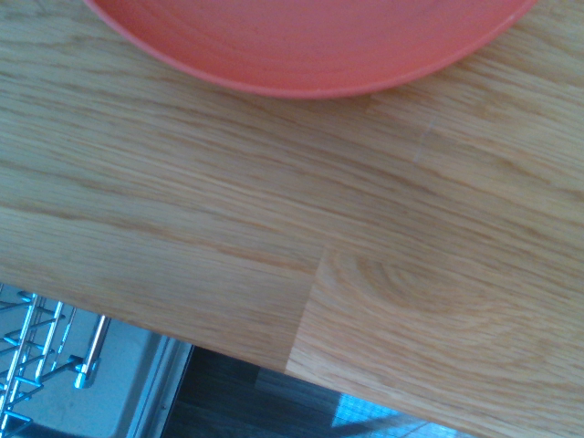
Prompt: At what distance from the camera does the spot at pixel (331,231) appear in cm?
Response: 25.4

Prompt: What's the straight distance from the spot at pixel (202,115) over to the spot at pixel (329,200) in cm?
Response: 7.0

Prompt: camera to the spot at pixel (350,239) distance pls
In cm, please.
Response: 25.4

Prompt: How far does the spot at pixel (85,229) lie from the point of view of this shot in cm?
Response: 25.6

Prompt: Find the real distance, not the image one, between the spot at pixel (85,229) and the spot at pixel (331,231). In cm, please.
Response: 11.3

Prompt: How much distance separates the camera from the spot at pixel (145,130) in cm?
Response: 25.3

